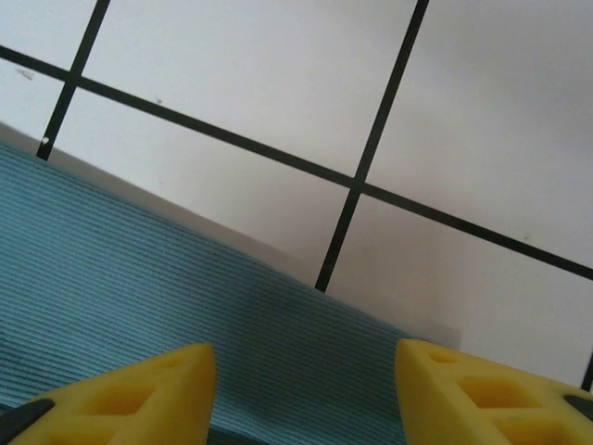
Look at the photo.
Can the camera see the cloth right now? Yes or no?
Yes
